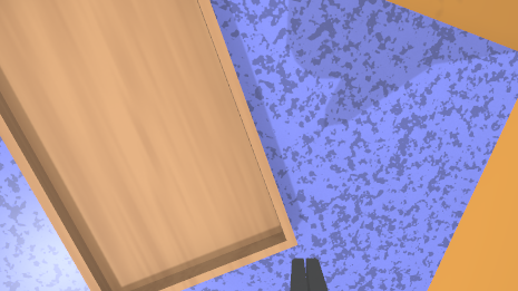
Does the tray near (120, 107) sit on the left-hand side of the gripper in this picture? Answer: yep
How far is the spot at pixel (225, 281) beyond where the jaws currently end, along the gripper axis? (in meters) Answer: 0.039 meters
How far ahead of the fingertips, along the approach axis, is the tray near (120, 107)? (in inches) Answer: 2.1 inches
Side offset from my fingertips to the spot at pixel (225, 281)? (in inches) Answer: left 1.2 inches
